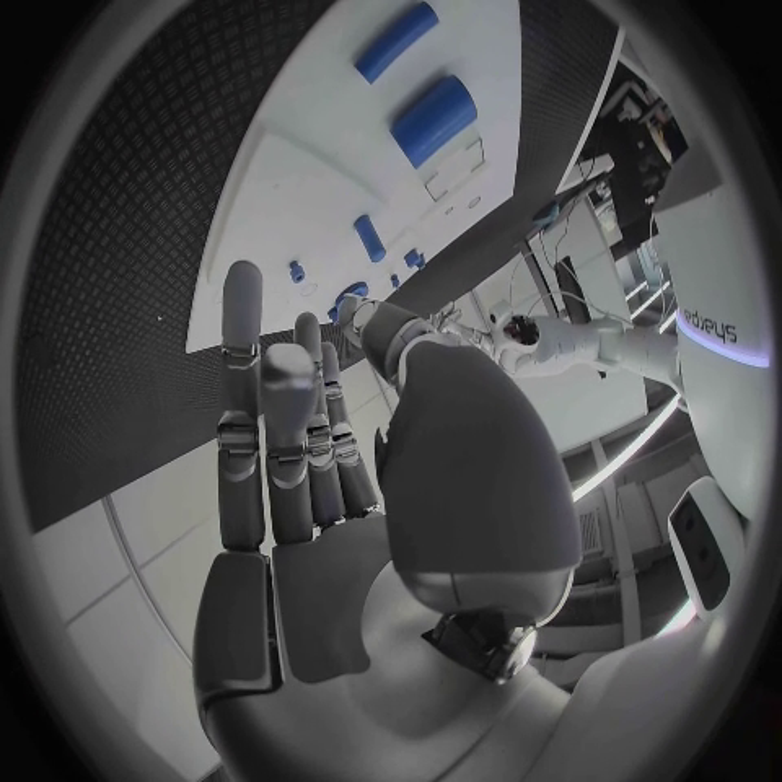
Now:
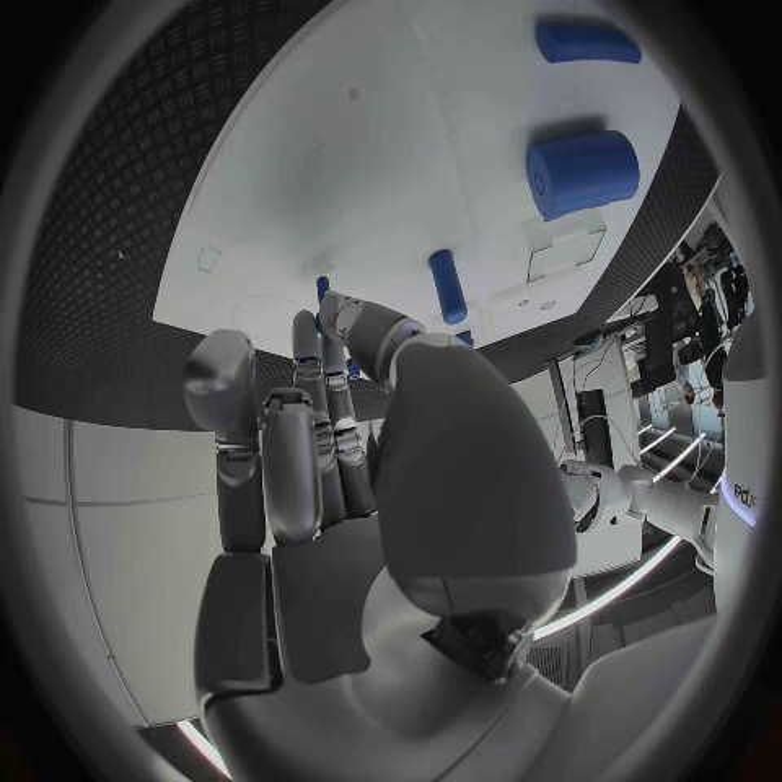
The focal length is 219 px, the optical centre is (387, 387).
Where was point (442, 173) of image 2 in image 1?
[339, 182]
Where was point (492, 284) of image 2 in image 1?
[412, 212]
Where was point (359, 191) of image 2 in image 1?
[296, 218]
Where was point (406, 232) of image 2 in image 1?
[332, 219]
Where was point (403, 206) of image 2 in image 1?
[324, 209]
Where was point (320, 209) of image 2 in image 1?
[278, 237]
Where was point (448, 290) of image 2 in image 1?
[371, 241]
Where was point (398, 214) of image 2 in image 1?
[323, 214]
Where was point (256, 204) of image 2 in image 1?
[243, 253]
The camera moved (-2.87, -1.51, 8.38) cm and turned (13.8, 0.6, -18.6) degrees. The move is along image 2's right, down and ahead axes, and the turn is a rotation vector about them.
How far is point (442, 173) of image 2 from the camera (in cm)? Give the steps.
Same point in image 1: (339, 182)
Lens distortion: too large to triangulate
Depth by eye ≈ 8.5 cm
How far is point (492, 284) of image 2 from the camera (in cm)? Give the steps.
Same point in image 1: (412, 212)
Lens distortion: too large to triangulate
Depth by eye ≈ 19.0 cm
